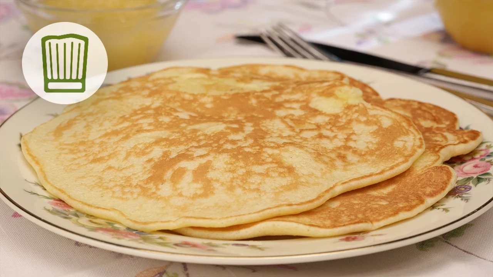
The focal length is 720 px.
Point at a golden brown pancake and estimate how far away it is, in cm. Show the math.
Location: (216, 149)
Edge pixels: (27, 158), (420, 137)
Apparent size = √((420 − 27)² + (158 − 137)²) = 394 px
True size ≈ 20.0 cm
Depth = focal length × true size ÷ apparent size = 720 × 20.0 ÷ 394 = 36.5 cm
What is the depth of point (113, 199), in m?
0.336
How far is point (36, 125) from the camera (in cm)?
40.0
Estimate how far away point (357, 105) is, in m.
0.398
